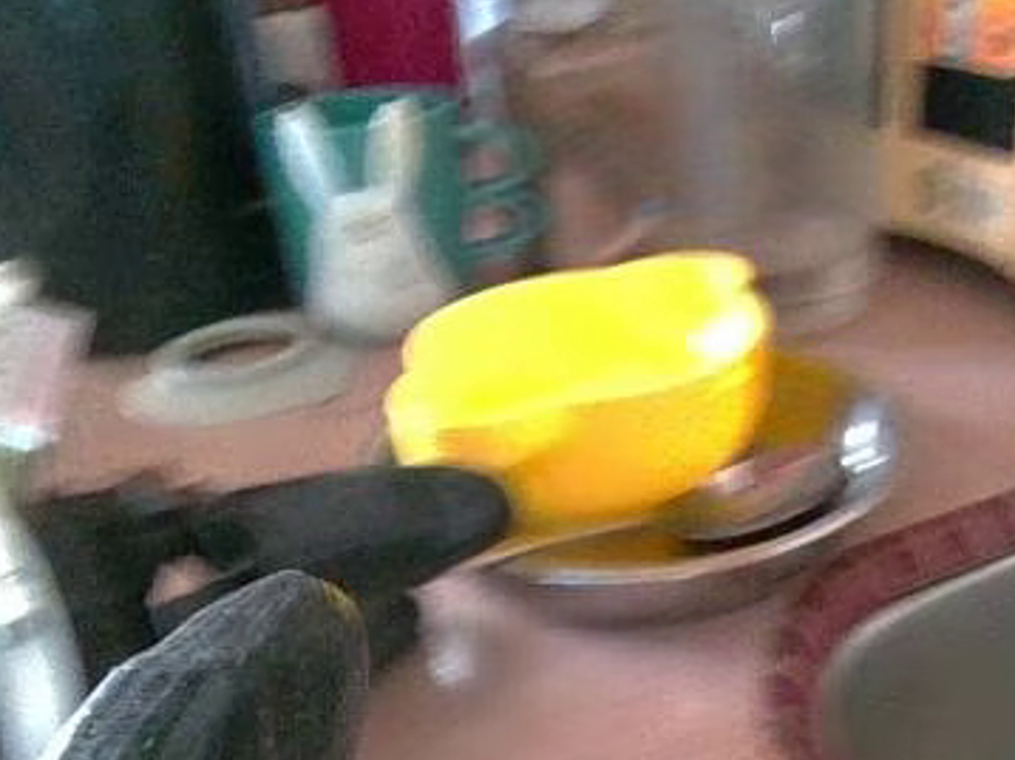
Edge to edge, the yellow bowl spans 109 mm.
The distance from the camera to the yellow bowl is 311 mm.
